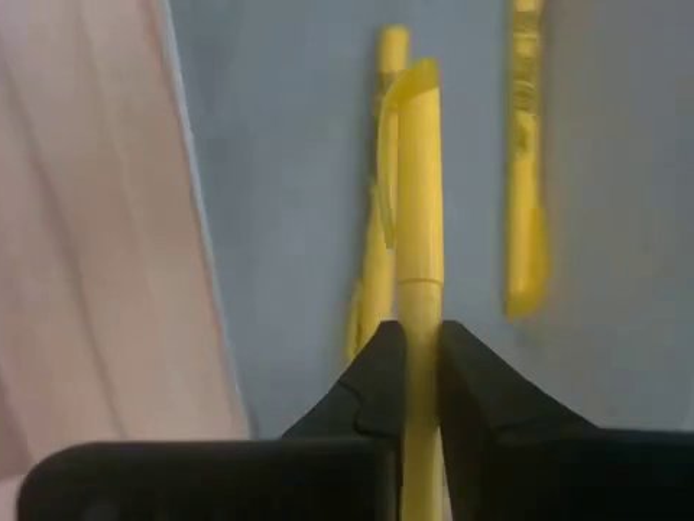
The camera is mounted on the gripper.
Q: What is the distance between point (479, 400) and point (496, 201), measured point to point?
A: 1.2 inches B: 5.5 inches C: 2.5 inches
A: B
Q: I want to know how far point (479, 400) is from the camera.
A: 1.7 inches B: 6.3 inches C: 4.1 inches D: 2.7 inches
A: D
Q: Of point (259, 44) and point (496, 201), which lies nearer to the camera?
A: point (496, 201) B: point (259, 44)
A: B
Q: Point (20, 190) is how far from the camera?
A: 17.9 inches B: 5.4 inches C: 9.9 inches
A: B
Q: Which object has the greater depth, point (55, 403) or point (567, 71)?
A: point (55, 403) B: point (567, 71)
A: B
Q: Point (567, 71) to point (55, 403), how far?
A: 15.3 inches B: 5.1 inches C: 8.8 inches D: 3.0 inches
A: C
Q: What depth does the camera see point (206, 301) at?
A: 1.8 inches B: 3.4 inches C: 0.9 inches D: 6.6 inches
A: D
